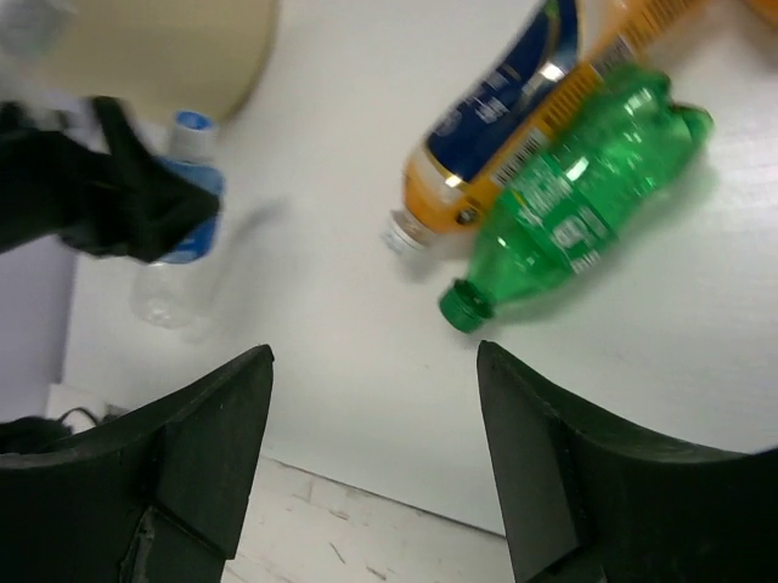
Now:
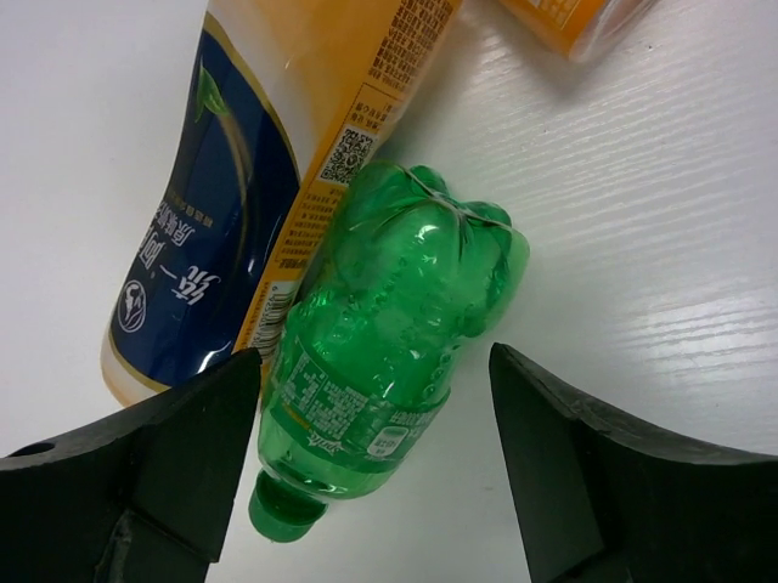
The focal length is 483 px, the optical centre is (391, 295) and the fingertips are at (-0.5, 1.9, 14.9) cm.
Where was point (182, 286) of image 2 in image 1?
[487, 111]
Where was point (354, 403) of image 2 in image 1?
[562, 191]
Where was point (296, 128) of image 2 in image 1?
[590, 27]
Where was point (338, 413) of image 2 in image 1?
[549, 197]
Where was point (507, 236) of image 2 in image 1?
[694, 115]
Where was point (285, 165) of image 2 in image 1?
[573, 50]
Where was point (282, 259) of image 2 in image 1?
[545, 114]
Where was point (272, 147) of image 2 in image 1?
[570, 38]
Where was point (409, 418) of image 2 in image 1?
[592, 220]
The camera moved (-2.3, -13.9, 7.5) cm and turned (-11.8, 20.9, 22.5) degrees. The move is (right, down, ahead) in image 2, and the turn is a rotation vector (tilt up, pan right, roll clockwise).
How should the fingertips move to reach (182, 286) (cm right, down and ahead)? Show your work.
In image 1: (487, 111)
Lens distortion: small
Corrected for the turn = (487, 111) rotated by (11.8, -20.9, -22.5) degrees = (203, -9)
Parallax in y = -9 - 286 = -295 px
Pixels from centre = -9 - 295 = -304 px
Depth = (focal length * move down - pixels from centre * move ahead) / parallax = (483 * (-13.9) - (-304) * 7.5) / (-295) = (-6713.7 - (-2280)) / (-295) = -4433.7 / (-295) = 15.0 cm
Right of the camera = (x - centre x) * depth / focal length = (182 - 391) * 15.0 / 483 = -6.5 cm
Down from the camera = (y - centre y) * depth / focal length = (286 - 295) * 15.0 / 483 = -0.3 cm
From the fingertips = (right, down, depth) - fingertips = (-6.5, -0.3, 15.0) - (-0.5, 1.9, 14.9) = (-6.0, -2.2, 0.1) cm
Between the fingers? no
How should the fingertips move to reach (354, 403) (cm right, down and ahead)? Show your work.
In image 1: (562, 191)
Lens distortion: small
Corrected for the turn = (562, 191) rotated by (11.8, -20.9, -22.5) degrees = (315, 63)
Parallax in y = 63 - 403 = -340 px
Pixels from centre = 63 - 295 = -232 px
Depth = (focal length * move down - pixels from centre * move ahead) / parallax = (483 * (-13.9) - (-232) * 7.5) / (-340) = (-6713.7 - (-1740)) / (-340) = -4973.7 / (-340) = 14.6 cm
Right of the camera = (x - centre x) * depth / focal length = (354 - 391) * 14.6 / 483 = -1.1 cm
Down from the camera = (y - centre y) * depth / focal length = (403 - 295) * 14.6 / 483 = 3.3 cm
From the fingertips = (right, down, depth) - fingertips = (-1.1, 3.3, 14.6) - (-0.5, 1.9, 14.9) = (-0.6, 1.4, -0.3) cm
Between the fingers? yes
